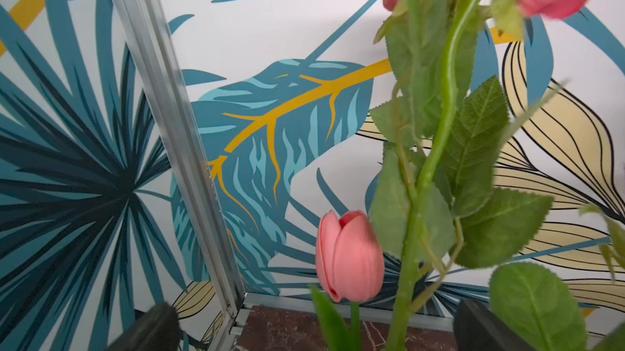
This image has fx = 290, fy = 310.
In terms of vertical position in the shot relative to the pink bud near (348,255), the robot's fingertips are further down.
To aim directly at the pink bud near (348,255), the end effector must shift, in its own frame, down.
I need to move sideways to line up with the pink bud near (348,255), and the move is 1.6 cm to the right.
